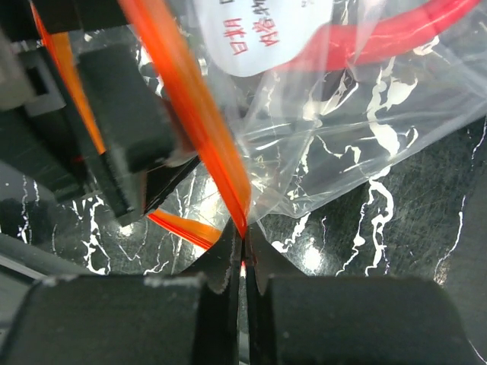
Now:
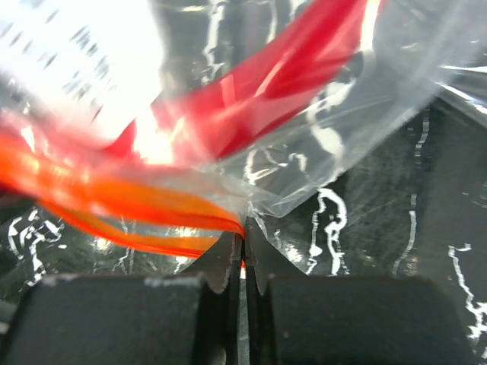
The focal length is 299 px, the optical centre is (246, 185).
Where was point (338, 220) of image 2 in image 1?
[384, 214]
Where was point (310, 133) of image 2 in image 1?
[367, 129]
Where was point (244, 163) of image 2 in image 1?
[299, 150]
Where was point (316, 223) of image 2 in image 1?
[363, 214]
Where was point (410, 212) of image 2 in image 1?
[459, 213]
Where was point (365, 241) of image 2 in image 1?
[409, 236]
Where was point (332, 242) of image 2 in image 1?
[377, 234]
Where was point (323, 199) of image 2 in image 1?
[372, 192]
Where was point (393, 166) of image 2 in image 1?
[446, 166]
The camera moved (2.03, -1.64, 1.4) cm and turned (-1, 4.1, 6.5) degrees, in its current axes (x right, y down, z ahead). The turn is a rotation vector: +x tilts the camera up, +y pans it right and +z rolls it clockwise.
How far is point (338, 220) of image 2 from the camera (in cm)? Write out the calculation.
Same point in image 1: (384, 214)
Lens distortion: small
Corrected for the turn = (384, 214) rotated by (1, -4.1, -6.5) degrees = (361, 194)
Disparity in y = 194 - 220 = -26 px
Pixels from centre = 194 - 185 = 9 px
Depth = (focal length · move down - pixels from centre · move ahead) / disparity = (299 · (-1.64) - 9 · 1.4) / (-26) = (-490.36 - 12.6) / (-26) = -502.96 / (-26) = 19.3 cm
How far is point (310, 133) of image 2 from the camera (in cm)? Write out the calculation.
Same point in image 1: (367, 129)
Lens distortion: small
Corrected for the turn = (367, 129) rotated by (1, -4.1, -6.5) degrees = (336, 113)
Disparity in x = 336 - 310 = 26 px
Pixels from centre = 336 - 246 = 90 px
Depth = (focal length · move right - pixels from centre · move ahead) / disparity = (299 · 2.03 - 90 · 1.4) / 26 = (606.97 - 126) / 26 = 480.97 / 26 = 18.5 cm
